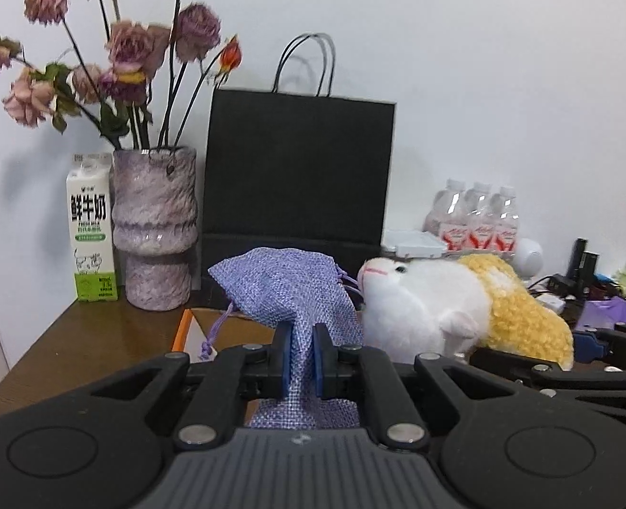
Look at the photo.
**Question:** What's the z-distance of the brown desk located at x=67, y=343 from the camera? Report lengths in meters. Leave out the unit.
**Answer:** 0.384

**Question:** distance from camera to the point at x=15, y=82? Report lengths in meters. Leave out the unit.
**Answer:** 0.274

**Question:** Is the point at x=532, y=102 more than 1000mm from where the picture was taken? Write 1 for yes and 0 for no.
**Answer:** 0

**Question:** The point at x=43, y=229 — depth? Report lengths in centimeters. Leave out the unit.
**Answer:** 55.0

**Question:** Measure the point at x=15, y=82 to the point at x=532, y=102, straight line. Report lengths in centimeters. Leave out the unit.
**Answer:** 87.3

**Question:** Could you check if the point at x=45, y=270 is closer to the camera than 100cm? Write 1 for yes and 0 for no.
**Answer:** 1

